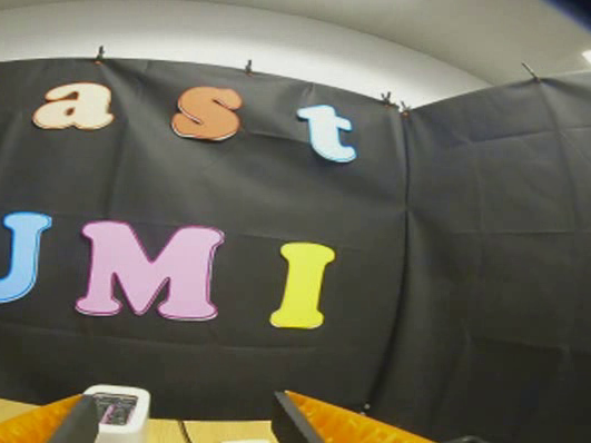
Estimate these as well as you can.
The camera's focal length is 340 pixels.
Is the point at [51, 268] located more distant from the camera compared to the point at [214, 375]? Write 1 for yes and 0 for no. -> 0
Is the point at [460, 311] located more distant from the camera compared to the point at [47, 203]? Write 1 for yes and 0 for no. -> 1
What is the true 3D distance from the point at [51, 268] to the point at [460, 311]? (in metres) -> From the point at [51, 268] to the point at [460, 311] it is 1.118 meters.
